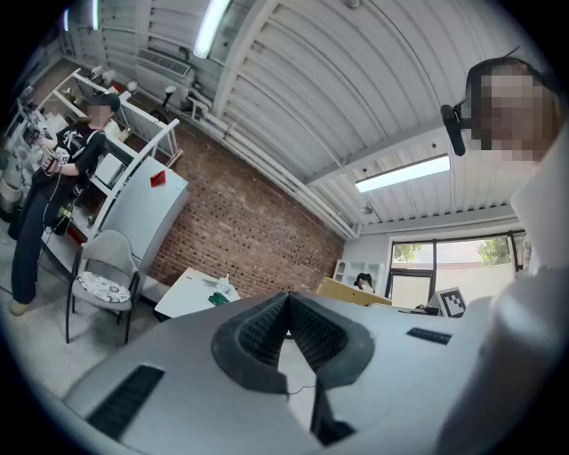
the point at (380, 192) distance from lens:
2.11 metres
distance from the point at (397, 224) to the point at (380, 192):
1.06 metres
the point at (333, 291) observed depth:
0.25 metres
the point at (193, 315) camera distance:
0.06 metres
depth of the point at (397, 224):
2.53 metres
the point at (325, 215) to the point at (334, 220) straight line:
0.28 metres
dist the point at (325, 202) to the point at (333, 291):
2.75 metres
